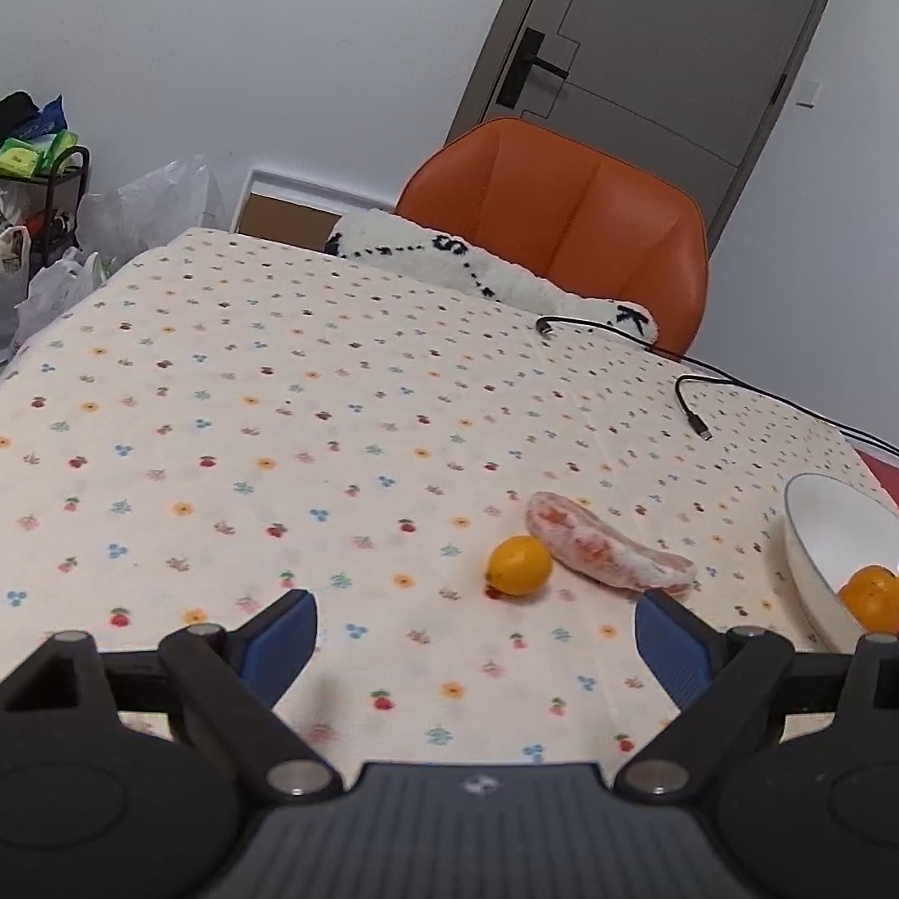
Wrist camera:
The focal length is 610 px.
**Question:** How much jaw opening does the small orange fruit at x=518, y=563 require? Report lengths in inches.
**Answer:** 1.0

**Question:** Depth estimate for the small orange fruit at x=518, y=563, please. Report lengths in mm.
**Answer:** 234

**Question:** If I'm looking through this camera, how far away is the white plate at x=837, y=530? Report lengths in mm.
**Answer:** 373

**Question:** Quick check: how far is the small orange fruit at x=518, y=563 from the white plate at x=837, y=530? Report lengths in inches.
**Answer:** 10.8

